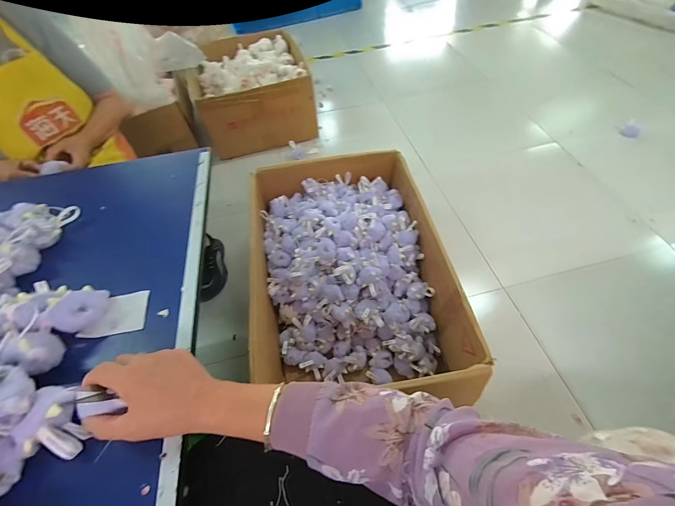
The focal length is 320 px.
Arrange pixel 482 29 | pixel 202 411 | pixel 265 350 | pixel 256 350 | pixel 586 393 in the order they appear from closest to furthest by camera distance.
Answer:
pixel 202 411 < pixel 256 350 < pixel 265 350 < pixel 586 393 < pixel 482 29

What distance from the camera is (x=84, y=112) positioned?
833mm

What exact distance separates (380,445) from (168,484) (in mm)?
220

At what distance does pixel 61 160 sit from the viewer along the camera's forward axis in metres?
0.771

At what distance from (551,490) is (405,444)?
0.130 metres

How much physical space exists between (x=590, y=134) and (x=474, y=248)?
33.88 inches

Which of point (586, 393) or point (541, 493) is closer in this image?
point (541, 493)

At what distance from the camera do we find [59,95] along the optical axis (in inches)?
31.58

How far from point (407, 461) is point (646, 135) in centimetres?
167.3

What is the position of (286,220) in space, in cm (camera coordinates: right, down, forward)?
(-15.4, -9.8, 97.8)

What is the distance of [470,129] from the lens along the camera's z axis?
1493mm

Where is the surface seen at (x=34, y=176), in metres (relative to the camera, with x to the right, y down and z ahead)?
(-0.694, -0.175, 0.740)

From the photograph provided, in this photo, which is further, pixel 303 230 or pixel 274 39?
pixel 274 39

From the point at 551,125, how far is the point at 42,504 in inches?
75.56

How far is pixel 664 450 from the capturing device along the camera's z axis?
0.589 m

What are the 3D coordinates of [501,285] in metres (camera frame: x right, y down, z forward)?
(0.523, 0.103, 1.029)

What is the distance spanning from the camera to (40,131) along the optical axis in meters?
0.755

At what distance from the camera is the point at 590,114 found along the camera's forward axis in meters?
1.381

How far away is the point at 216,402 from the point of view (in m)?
0.316

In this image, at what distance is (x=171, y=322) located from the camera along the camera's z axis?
0.440 meters

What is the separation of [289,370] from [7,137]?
35.02 inches

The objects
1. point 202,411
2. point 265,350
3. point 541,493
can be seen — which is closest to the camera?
point 541,493

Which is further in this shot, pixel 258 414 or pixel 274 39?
pixel 274 39
